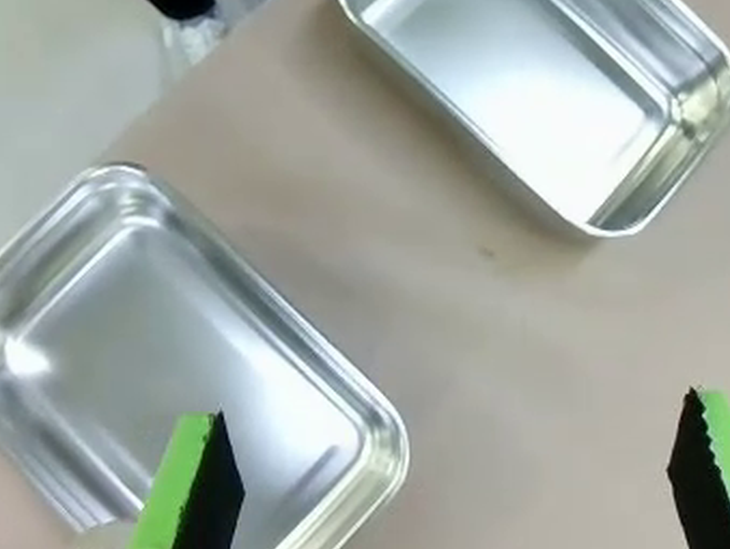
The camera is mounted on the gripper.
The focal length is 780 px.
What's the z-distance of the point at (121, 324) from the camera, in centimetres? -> Its depth is about 35.9 cm.
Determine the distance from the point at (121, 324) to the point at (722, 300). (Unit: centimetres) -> Just about 30.7 cm.
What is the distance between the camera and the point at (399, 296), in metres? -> Its depth is about 0.375 m.
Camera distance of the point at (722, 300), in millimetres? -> Roughly 388 mm.
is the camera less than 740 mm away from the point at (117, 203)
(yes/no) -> yes
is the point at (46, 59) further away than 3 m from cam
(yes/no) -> no
